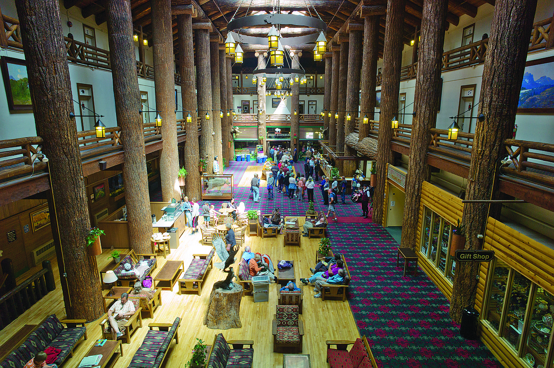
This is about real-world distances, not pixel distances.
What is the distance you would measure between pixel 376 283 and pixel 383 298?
0.74 metres

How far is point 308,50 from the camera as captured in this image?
26906 mm

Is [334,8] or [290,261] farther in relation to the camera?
[334,8]

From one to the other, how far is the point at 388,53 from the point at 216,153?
12.3 metres

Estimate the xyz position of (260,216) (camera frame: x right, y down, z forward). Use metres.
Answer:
(-0.68, 1.32, 12.31)

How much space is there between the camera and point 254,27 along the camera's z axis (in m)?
22.8

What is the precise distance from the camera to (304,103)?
33.8m

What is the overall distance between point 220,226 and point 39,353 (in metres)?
6.79

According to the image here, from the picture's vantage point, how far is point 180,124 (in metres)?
15.9

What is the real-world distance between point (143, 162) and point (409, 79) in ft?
47.0

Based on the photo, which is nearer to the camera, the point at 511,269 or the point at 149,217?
the point at 511,269

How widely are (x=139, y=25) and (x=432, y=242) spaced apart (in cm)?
1697

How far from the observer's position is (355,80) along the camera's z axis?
1728 cm

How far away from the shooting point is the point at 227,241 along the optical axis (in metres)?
7.21

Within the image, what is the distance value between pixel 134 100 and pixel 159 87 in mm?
3404

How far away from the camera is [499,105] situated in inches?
229

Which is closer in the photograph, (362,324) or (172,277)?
(362,324)

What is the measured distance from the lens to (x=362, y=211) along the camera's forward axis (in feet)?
46.0

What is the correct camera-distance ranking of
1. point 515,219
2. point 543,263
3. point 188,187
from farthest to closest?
point 188,187, point 515,219, point 543,263

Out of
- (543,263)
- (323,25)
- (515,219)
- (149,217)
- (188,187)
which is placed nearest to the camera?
(543,263)

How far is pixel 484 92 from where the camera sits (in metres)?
6.06

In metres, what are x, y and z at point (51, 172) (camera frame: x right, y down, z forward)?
(-4.62, -0.24, 6.29)

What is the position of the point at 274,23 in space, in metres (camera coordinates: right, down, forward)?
(-0.05, -3.92, 7.49)
